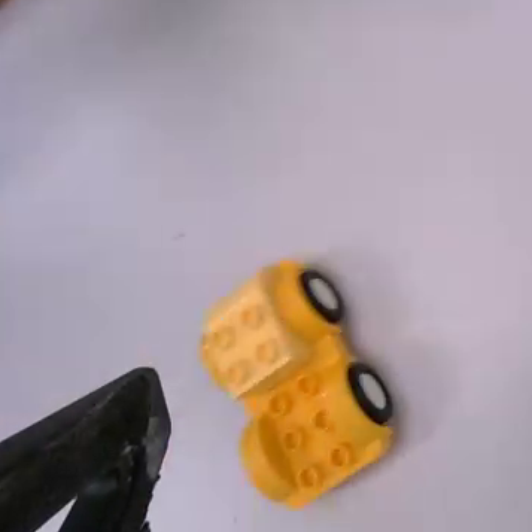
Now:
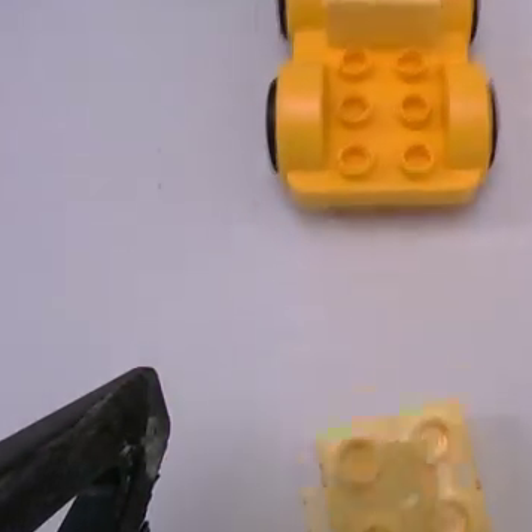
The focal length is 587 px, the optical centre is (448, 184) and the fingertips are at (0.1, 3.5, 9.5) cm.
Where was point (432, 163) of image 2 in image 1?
[349, 453]
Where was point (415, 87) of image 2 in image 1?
[317, 399]
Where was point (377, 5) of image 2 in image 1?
[261, 378]
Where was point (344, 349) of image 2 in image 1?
out of view
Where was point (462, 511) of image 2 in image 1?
out of view
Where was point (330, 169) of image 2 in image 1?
[300, 488]
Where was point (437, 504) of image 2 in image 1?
out of view
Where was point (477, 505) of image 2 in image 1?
out of view
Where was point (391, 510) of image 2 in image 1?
out of view
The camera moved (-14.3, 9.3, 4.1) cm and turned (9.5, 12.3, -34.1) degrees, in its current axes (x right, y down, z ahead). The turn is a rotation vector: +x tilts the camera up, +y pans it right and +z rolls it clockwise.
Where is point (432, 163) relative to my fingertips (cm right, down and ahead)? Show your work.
In image 1: (349, 453)
Lens distortion: small
Without the rotation = (349, 453) rotated by (-9.5, -12.3, 34.1) degrees = (8, 443)
Disparity in x = 8 - 432 = -424 px
Pixels from centre = 8 - 448 = -440 px
Depth = (focal length * move right - pixels from centre * move ahead) / disparity = (587 * (-14.3) - (-440) * 4.1) / (-424) = (-8394.1 - (-1804)) / (-424) = -6590.1 / (-424) = 15.5 cm
Right of the camera = (x - centre x) * depth / focal length = (432 - 448) * 15.5 / 587 = -0.4 cm
Down from the camera = (y - centre y) * depth / focal length = (163 - 184) * 15.5 / 587 = -0.6 cm
Offset = (right, down, depth) - fingertips = (-0.4, -0.6, 15.5) - (0.1, 3.5, 9.5) = (-0.5, -4.1, 6.0) cm
Would the fingertips close on that exact spot? no
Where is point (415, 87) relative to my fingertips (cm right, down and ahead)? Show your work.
In image 1: (317, 399)
Lens distortion: small
Without the rotation = (317, 399) rotated by (-9.5, -12.3, 34.1) degrees = (18, 366)
Disparity in x = 18 - 415 = -397 px
Pixels from centre = 18 - 448 = -430 px
Depth = (focal length * move right - pixels from centre * move ahead) / disparity = (587 * (-14.3) - (-430) * 4.1) / (-397) = (-8394.1 - (-1763)) / (-397) = -6631.1 / (-397) = 16.7 cm
Right of the camera = (x - centre x) * depth / focal length = (415 - 448) * 16.7 / 587 = -0.9 cm
Down from the camera = (y - centre y) * depth / focal length = (87 - 184) * 16.7 / 587 = -2.8 cm
Offset = (right, down, depth) - fingertips = (-0.9, -2.8, 16.7) - (0.1, 3.5, 9.5) = (-1.0, -6.3, 7.2) cm
Would the fingertips close on that exact spot? no
